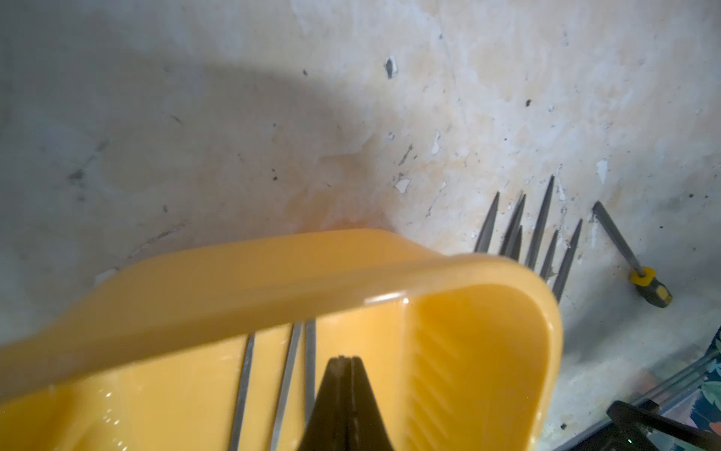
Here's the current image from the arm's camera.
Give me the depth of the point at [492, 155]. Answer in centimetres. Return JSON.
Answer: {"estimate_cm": 13.6}
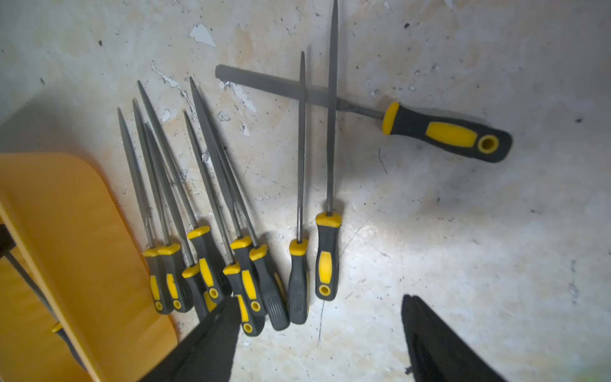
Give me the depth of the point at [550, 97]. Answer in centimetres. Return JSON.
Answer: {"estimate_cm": 10.5}
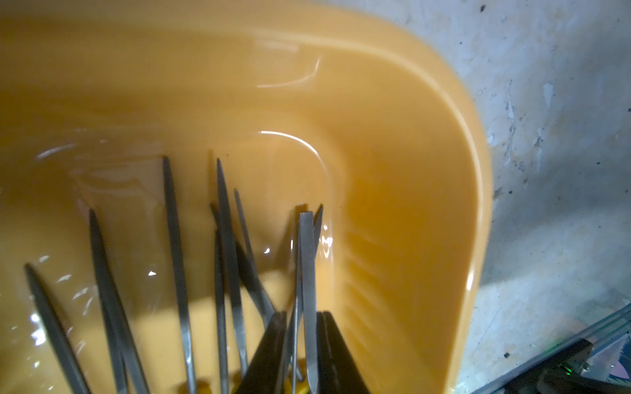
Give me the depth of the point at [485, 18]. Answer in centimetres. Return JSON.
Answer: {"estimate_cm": 12.9}
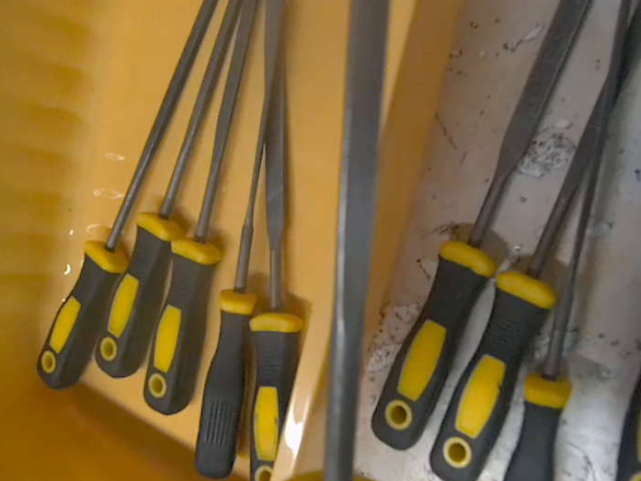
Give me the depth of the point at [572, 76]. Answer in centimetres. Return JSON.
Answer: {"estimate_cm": 17.7}
